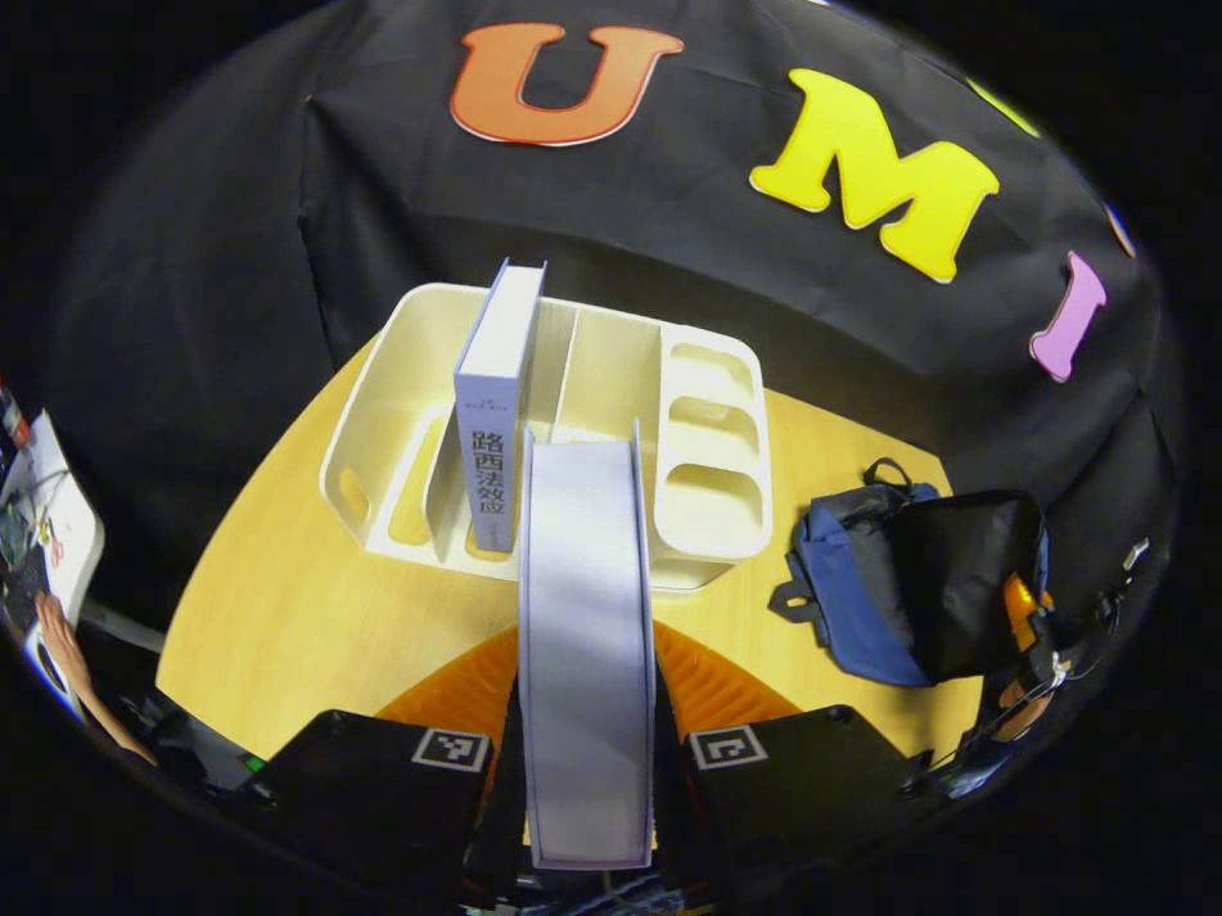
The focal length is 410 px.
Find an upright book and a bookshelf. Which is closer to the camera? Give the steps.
Upright book: at (500, 415), depth ~ 22.0 cm
Bookshelf: at (382, 415), depth ~ 33.4 cm
Depths: 22.0 < 33.4
Answer: upright book
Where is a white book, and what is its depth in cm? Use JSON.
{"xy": [586, 632], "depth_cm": 10.7}
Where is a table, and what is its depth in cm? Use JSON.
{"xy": [318, 622], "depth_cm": 28.7}
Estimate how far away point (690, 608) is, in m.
0.372
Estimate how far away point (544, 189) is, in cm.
44.0
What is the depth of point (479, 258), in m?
0.544
